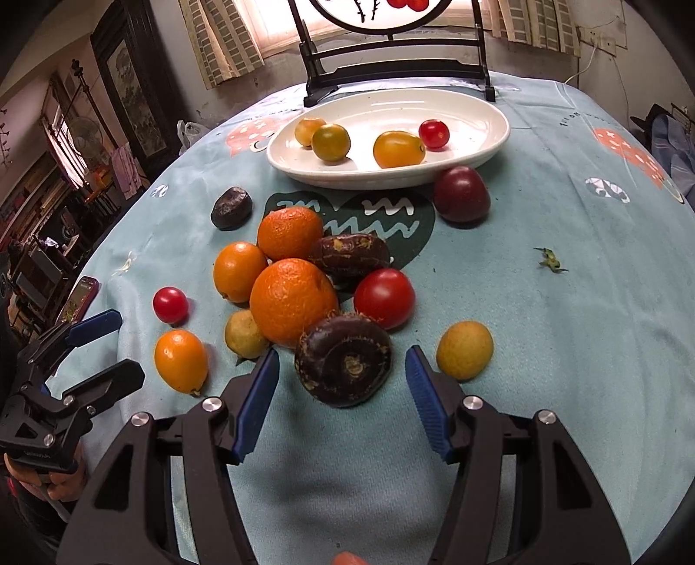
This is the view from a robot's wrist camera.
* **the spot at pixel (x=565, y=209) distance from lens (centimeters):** 15
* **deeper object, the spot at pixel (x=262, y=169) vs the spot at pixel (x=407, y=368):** spot at pixel (x=262, y=169)
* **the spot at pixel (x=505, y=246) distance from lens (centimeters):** 15
